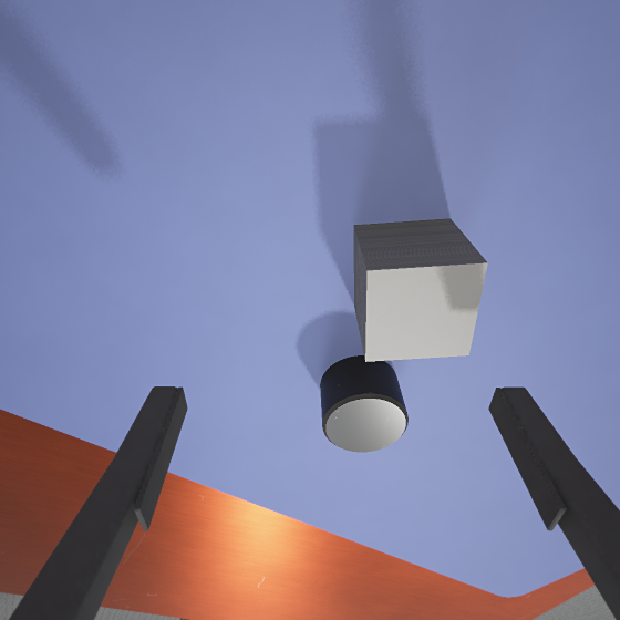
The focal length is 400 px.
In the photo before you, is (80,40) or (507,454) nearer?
(80,40)

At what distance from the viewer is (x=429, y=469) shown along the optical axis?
245mm

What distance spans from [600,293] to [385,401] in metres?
0.10

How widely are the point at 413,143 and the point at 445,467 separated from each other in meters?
0.19

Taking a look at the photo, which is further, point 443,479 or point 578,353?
point 443,479

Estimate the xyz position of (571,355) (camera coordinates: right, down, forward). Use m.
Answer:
(0.127, 0.022, 0.196)

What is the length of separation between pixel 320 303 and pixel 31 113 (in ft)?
0.40

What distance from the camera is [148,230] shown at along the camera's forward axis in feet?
0.51

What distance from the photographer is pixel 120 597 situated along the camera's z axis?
335 mm

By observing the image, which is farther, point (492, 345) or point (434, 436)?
point (434, 436)

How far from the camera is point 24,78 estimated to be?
127 mm

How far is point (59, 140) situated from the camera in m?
0.14

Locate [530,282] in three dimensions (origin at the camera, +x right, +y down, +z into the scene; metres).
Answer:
(0.094, -0.012, 0.173)

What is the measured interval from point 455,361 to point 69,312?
0.18 metres

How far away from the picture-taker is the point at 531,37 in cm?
12.4

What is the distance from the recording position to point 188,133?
0.449 ft

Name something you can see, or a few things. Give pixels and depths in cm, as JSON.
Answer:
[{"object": "cube", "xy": [416, 289], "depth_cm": 12.9}, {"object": "cylinder", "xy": [362, 404], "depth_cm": 17.2}]

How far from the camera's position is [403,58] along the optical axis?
0.413ft
